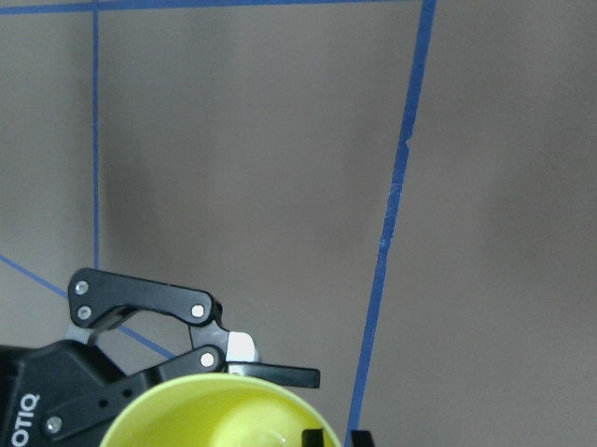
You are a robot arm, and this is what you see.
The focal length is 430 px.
Of point column 532, row 277 and point column 250, row 253, the lower depth value goes to point column 532, row 277.
Of point column 229, row 266 and point column 387, row 32, the lower depth value goes to point column 387, row 32.
Of point column 280, row 369 and point column 389, row 169, the lower depth value goes to point column 280, row 369.
The photo places point column 590, row 397 at a depth of 0.283 meters.
The distance of point column 250, row 253 from point column 389, row 169 is about 0.167 meters.
